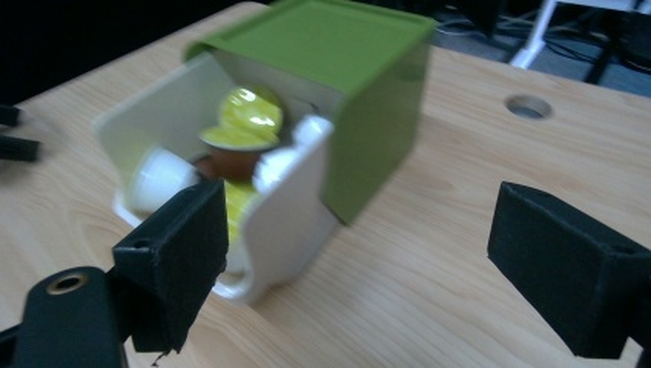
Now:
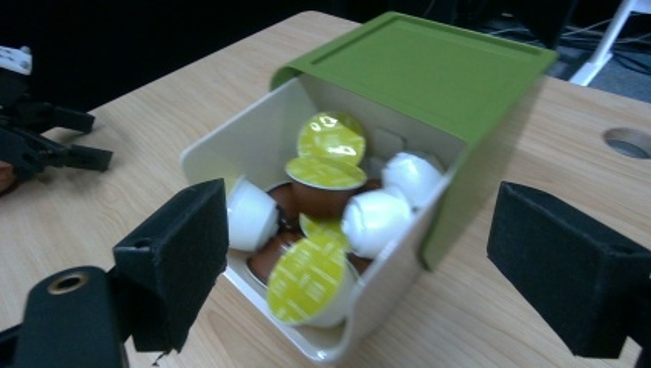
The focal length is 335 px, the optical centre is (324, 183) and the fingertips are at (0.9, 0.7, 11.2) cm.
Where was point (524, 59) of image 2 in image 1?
[409, 27]
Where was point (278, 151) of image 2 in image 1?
[199, 124]
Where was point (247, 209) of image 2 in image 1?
[165, 175]
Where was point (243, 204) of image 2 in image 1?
[161, 170]
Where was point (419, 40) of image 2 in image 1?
[326, 16]
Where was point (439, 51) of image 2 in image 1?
[341, 24]
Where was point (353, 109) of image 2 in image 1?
[269, 82]
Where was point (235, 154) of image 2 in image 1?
[154, 127]
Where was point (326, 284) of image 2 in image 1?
[234, 230]
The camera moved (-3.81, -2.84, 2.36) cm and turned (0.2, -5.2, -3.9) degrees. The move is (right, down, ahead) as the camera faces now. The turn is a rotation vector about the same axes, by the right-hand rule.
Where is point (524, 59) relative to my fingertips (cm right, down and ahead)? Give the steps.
Same point in image 1: (409, 27)
Lens distortion: small
Corrected for the turn = (409, 27) rotated by (-0.2, 5.2, 3.9) degrees = (453, 31)
Parallax in x = 453 - 524 = -71 px
Pixels from centre = 453 - 324 = 129 px
Depth = (focal length × move right - pixels from centre × move ahead) / parallax = (335 × (-3.81) - 129 × 2.36) / (-71) = (-1276.35 - 304.44) / (-71) = -1580.79 / (-71) = 22.3 cm
Right of the camera ≈ 13.4 cm
Down from the camera ≈ -8.4 cm
From the fingertips = (right, down, depth) - fingertips = (13.4, -8.4, 22.3) - (0.9, 0.7, 11.2) = (12.5, -9.1, 11.1) cm
Between the fingers? no
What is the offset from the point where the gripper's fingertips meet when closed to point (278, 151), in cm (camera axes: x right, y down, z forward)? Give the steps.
Same point in image 1: (199, 124)
Lens distortion: small
Corrected for the turn = (199, 124) rotated by (-0.2, 5.2, 3.9) degrees = (237, 120)
Parallax in x = 237 - 278 = -41 px
Pixels from centre = 237 - 324 = -87 px
Depth = (focal length × move right - pixels from centre × move ahead) / parallax = (335 × (-3.81) - (-87) × 2.36) / (-41) = (-1276.35 - (-205.32)) / (-41) = -1071.03 / (-41) = 26.1 cm
Right of the camera = (x - centre x) × depth / focal length = (278 - 324) × 26.1 / 335 = -3.6 cm
Down from the camera = (y - centre y) × depth / focal length = (151 - 183) × 26.1 / 335 = -2.5 cm
From the fingertips = (right, down, depth) - fingertips = (-3.6, -2.5, 26.1) - (0.9, 0.7, 11.2) = (-4.5, -3.2, 14.9) cm
Between the fingers? no
